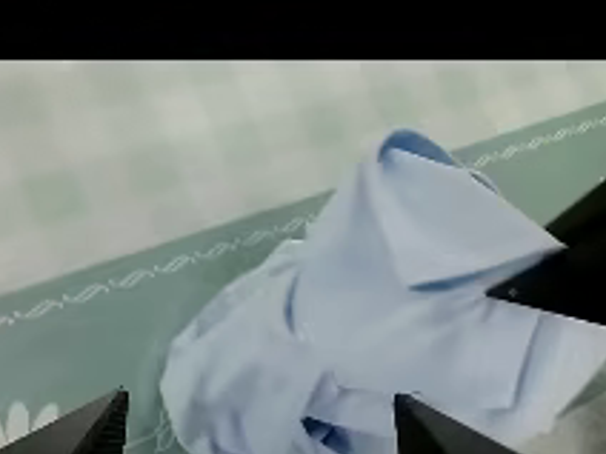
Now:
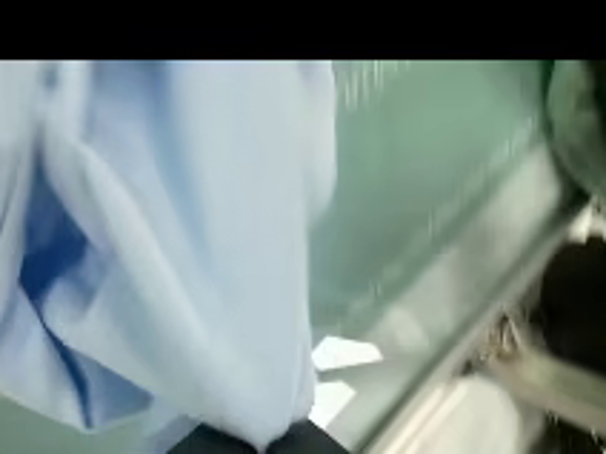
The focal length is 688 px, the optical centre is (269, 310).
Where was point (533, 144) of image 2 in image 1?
out of view
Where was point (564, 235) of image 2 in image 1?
out of view
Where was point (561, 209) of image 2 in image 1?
out of view
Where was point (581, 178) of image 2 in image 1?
out of view
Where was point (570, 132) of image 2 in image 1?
out of view
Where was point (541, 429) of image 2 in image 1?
out of view
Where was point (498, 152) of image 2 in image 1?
out of view
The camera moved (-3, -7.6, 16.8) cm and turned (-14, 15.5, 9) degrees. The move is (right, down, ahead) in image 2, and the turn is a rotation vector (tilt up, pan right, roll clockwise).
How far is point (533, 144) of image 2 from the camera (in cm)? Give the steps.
Match in image 1: out of view, so can't triangulate
Depth ~ 55.4 cm
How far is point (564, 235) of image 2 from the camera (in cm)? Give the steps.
Match in image 1: out of view, so can't triangulate
Depth ~ 57.2 cm
